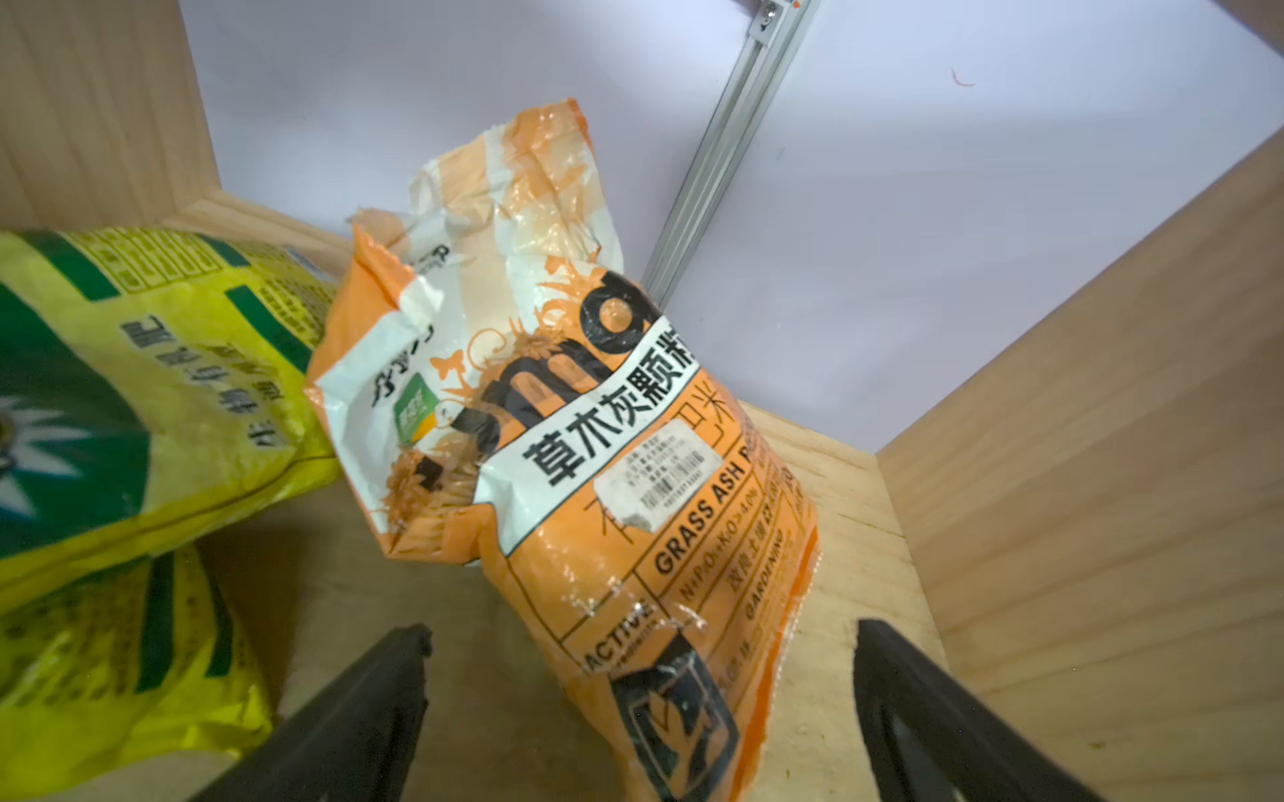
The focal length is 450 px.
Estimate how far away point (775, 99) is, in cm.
40.4
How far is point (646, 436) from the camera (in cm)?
13.3
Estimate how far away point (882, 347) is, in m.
0.338
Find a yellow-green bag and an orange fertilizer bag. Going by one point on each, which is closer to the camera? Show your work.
Yellow-green bag: at (162, 430), depth: about 8.6 cm
Orange fertilizer bag: at (546, 446), depth: about 12.0 cm
Depths: 8.6 < 12.0
Closer: yellow-green bag
